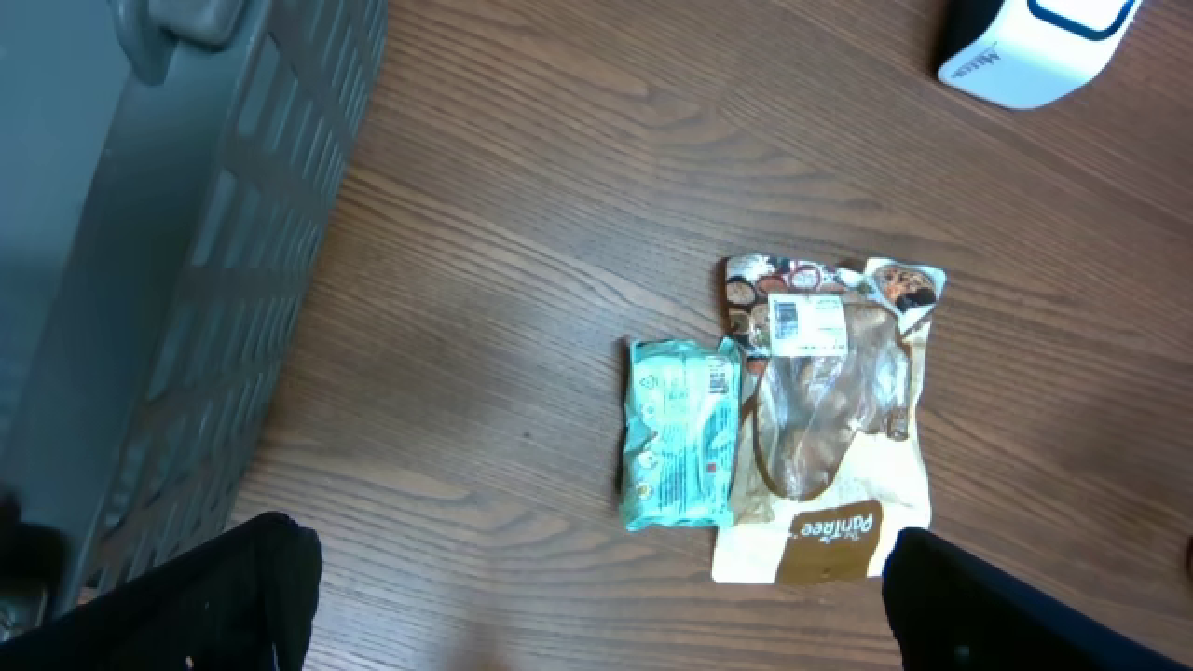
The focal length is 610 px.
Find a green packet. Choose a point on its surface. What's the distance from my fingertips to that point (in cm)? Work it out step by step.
Where the fingertips would meet: at (592, 551), depth ≈ 9.5 cm
Green packet: at (685, 375), depth ≈ 38.1 cm
Forward = object depth - fingertip depth = 38.1 - 9.5 = 28.6 cm
Right of the fingertips ≈ 5.5 cm
Down from the fingertips ≈ -1.0 cm
Distance = sqrt(forward^2 + right^2 + down^2) = sqrt(28.6^2 + 5.5^2 + (-1.0)^2) = 29.1 cm
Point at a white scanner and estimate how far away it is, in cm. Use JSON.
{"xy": [1029, 47], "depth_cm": 37.9}
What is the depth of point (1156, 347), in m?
0.48
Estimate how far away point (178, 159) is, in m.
0.13
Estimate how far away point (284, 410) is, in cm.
35.9
